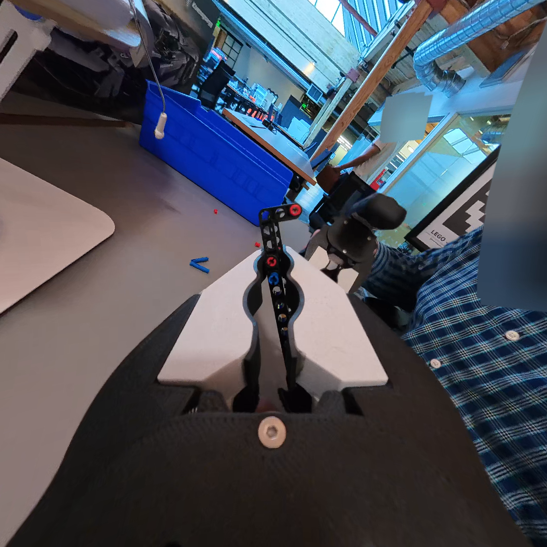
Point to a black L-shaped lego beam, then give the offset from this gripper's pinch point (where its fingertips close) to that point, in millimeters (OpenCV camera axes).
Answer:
[271, 234], offset (-1, -6, -29)

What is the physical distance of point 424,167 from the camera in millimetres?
3828

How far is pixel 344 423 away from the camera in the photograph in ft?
0.166

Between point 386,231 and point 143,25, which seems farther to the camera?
point 386,231

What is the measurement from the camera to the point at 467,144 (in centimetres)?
347.5

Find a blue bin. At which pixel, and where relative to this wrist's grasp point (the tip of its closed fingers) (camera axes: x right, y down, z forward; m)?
[213, 153], offset (-0.107, -0.196, 0.255)

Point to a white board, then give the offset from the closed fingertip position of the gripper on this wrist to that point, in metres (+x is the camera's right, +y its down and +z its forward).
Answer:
(44, 228), offset (-0.196, -0.023, 0.044)

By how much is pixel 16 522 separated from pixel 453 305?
0.425 meters

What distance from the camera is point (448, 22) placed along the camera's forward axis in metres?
2.852

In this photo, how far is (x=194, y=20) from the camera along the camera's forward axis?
1.439 feet

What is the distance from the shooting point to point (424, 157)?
3816 mm

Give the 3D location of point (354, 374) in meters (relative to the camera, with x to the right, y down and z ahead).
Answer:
(0.023, 0.029, 0.065)

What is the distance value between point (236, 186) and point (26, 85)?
311 millimetres

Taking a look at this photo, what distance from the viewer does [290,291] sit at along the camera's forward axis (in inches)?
4.02

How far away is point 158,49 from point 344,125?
384.1 centimetres

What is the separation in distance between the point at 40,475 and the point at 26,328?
0.084m

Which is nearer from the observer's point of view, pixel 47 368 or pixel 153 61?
pixel 47 368

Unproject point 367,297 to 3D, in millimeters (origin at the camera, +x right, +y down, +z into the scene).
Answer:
(220, 57, 535)

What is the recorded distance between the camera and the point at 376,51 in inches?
187.42

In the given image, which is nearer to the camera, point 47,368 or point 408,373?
point 408,373
